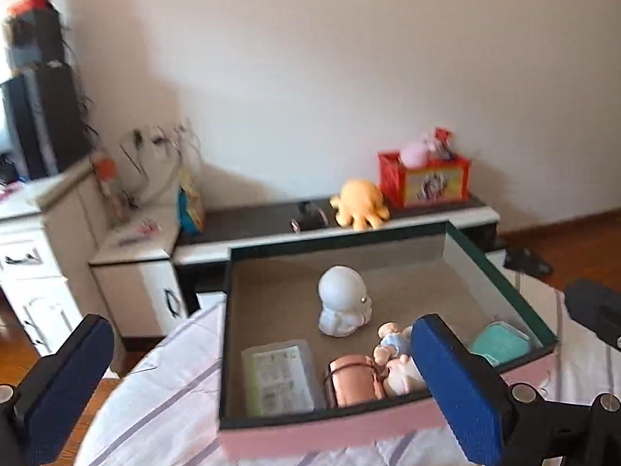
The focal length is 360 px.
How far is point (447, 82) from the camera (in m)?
1.300
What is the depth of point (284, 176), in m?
1.431
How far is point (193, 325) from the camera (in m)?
0.383
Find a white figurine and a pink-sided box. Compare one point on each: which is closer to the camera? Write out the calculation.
White figurine: pixel (343, 293), depth ≈ 31.7 cm
Pink-sided box: pixel (414, 272), depth ≈ 41.3 cm
Depths: 31.7 < 41.3
Closer: white figurine
